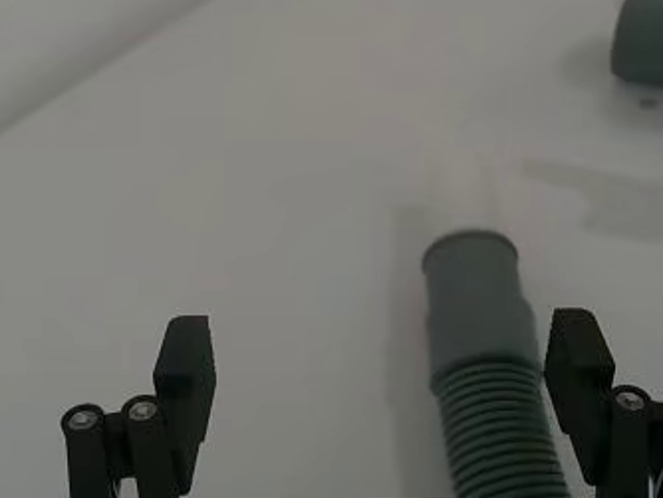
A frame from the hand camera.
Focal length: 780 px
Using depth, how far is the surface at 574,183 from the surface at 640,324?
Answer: 1.9 in
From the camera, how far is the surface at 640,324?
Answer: 7.4 in
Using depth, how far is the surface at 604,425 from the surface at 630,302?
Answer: 2.8 in
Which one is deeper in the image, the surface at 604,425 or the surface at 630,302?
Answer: The surface at 630,302
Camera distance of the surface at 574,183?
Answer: 8.6 in
